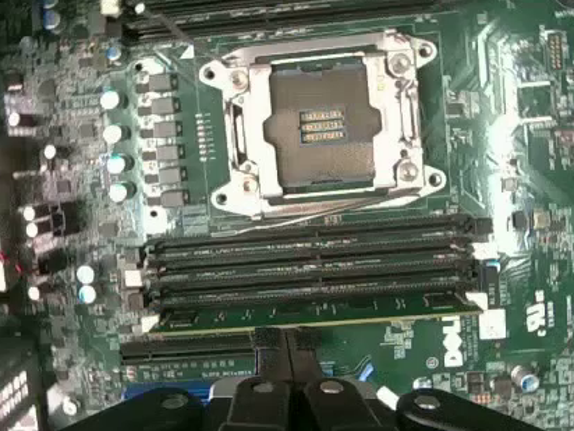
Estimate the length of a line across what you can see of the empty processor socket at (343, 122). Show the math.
Physical size ≈ 8.4 cm
Edges: (227, 133), (419, 115)
Size in the image = sqrt((419 - 227)^2 + (133 - 115)^2) = 193 px
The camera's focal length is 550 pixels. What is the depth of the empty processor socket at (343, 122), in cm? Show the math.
Depth = focal length * physical size / size in the image = 550 * 8.4 / 193 = 23.9 cm
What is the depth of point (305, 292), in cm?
24.8
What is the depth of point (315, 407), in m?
0.10
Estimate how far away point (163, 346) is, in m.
0.25
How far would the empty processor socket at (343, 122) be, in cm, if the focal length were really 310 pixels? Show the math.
Depth = focal length * physical size / size in the image = 310 * 8.4 / 193 = 13.5 cm
